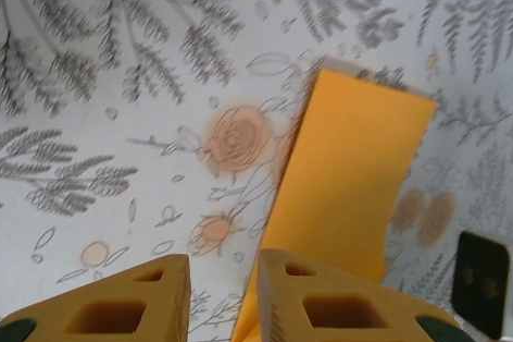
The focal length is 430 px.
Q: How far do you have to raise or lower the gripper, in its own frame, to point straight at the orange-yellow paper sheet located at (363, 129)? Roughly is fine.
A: down 24 mm
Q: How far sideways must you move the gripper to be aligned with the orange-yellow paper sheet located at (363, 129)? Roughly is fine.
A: right 68 mm
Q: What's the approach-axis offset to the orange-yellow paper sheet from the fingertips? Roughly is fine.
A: approximately 114 mm
